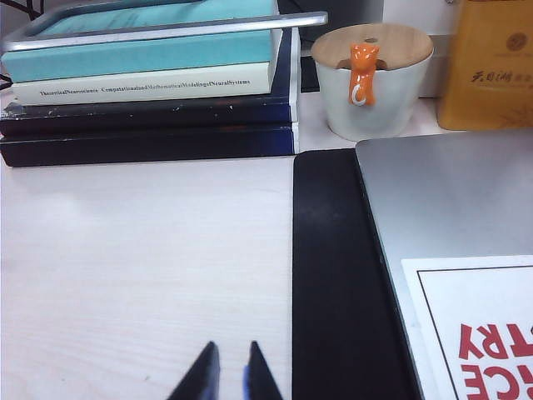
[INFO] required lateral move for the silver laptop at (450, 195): Right
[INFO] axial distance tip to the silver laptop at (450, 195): 6.4in
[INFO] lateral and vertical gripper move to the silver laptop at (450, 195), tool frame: Right 5.0in; down 2.0in
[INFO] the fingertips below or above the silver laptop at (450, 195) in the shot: Below
